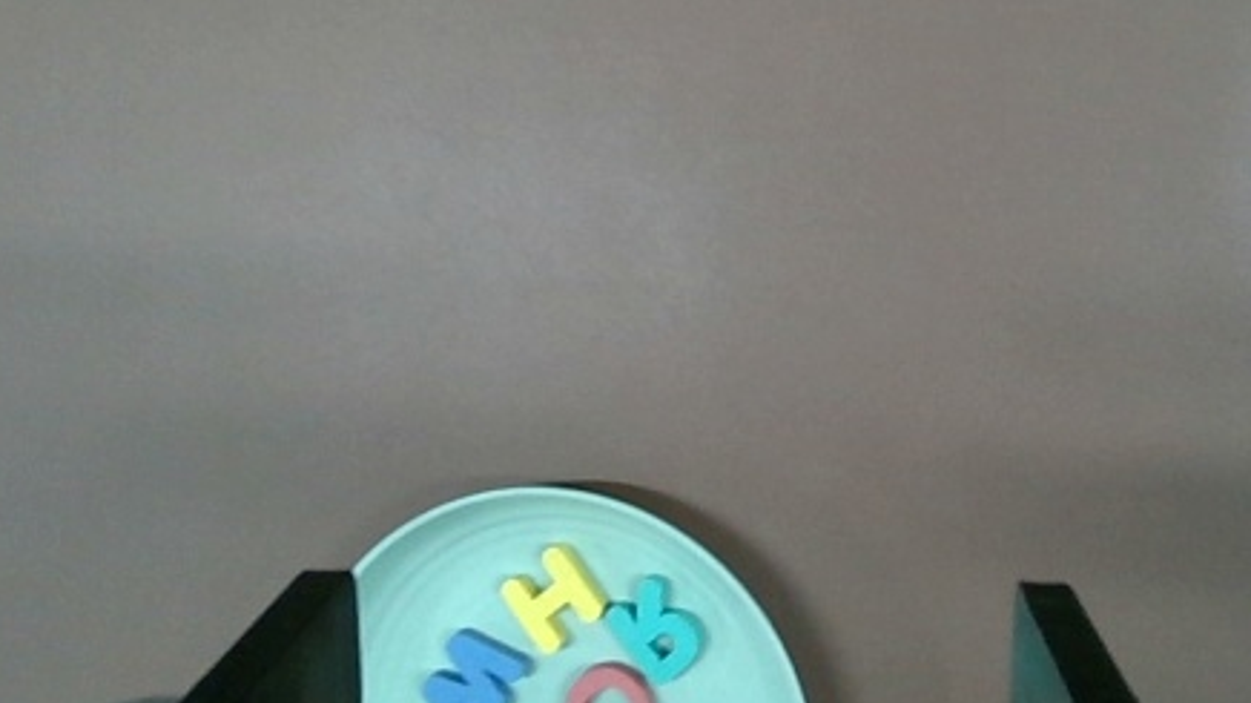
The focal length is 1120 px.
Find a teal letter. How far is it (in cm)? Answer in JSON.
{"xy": [655, 624], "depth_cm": 41.6}
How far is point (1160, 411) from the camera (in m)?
0.405
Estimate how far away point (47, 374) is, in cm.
46.5
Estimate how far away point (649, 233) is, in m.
0.433
